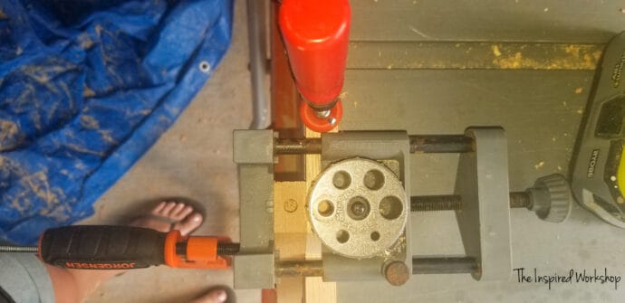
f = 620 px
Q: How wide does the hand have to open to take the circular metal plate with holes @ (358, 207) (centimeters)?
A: 5.2
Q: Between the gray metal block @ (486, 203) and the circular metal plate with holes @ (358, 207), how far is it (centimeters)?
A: 7.1
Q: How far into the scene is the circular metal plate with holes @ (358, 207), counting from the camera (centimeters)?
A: 32.5
